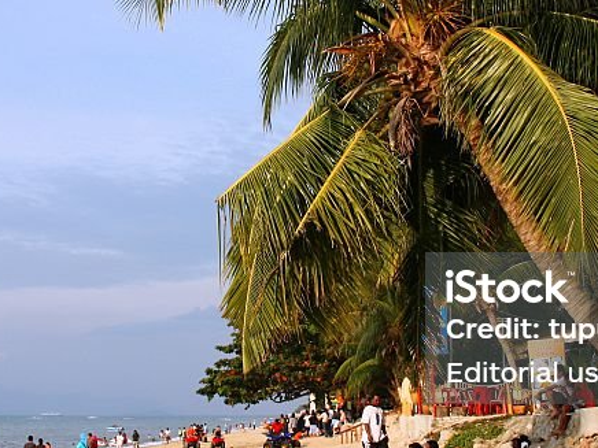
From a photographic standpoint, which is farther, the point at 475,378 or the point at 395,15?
the point at 475,378

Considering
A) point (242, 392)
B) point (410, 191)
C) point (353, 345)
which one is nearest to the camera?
point (410, 191)

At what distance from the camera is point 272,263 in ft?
31.2

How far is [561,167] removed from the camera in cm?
854

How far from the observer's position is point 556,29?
10.2 metres

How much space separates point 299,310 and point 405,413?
787 inches

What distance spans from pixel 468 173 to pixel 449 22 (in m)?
1.73

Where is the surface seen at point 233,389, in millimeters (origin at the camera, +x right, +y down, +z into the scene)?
(-2485, 6313, 41984)

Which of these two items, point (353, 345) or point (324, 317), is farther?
point (353, 345)

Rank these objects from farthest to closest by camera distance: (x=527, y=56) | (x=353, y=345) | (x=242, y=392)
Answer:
1. (x=242, y=392)
2. (x=353, y=345)
3. (x=527, y=56)

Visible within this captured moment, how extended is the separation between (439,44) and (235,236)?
2.57 m

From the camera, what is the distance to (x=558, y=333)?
38.6 feet

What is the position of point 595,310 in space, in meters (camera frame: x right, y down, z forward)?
(2.64, 0.76, 9.77)

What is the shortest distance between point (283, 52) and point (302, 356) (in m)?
29.1

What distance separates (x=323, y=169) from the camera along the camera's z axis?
392 inches

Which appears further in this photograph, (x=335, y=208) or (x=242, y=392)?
(x=242, y=392)

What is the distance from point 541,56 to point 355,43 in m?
1.73

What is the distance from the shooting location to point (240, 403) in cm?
4387

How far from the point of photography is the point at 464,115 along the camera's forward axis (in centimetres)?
951

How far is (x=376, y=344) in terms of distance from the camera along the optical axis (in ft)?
81.5

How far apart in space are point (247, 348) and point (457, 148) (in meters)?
3.13

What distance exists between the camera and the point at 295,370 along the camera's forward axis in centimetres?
4166

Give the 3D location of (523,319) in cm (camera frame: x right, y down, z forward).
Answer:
(274, 117, 1347)
